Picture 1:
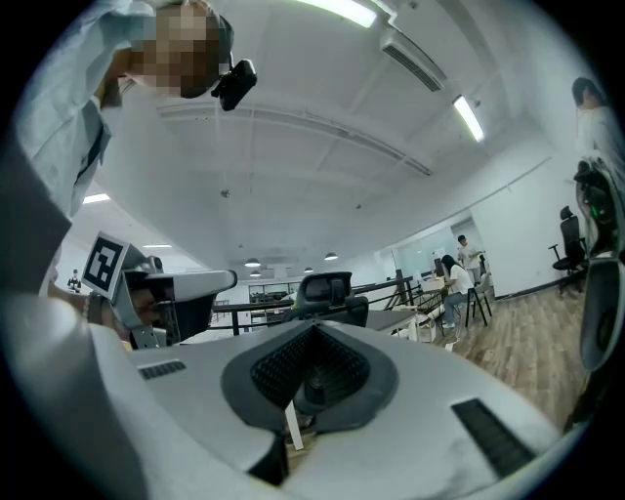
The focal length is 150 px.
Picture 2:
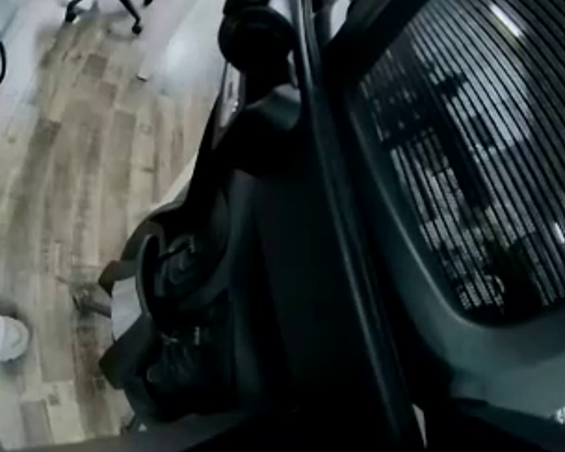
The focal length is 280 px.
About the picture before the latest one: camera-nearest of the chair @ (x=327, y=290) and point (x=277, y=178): chair @ (x=327, y=290)
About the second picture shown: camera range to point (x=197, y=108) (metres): 1.6
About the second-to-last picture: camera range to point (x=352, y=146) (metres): 2.3
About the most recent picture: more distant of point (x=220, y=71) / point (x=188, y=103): point (x=220, y=71)
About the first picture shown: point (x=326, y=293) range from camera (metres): 0.7
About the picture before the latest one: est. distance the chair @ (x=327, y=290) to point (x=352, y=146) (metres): 2.6
